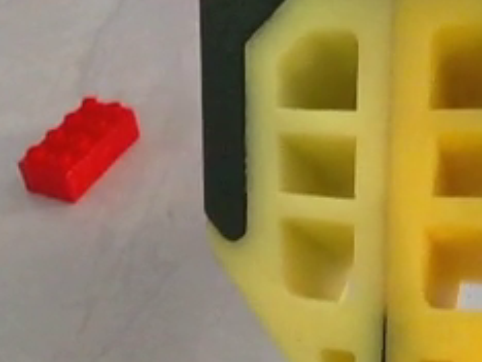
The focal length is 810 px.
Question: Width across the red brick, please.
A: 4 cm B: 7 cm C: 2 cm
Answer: A: 4 cm

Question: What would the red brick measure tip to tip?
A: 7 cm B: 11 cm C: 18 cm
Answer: A: 7 cm

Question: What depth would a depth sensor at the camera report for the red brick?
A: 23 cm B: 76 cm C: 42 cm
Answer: C: 42 cm

